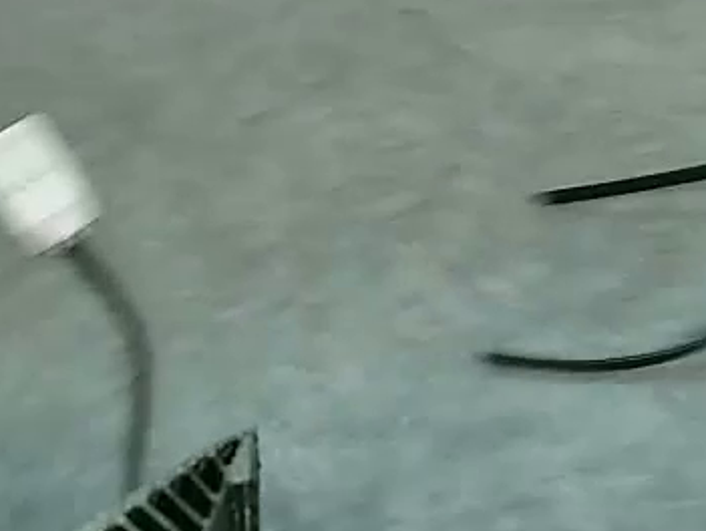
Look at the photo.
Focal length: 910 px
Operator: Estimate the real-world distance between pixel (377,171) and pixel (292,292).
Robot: 5.6 centimeters
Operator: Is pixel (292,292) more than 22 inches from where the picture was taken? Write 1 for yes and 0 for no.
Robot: 0
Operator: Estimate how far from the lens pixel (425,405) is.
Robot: 26.2 centimeters
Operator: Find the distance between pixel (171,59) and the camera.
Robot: 37.5 centimeters
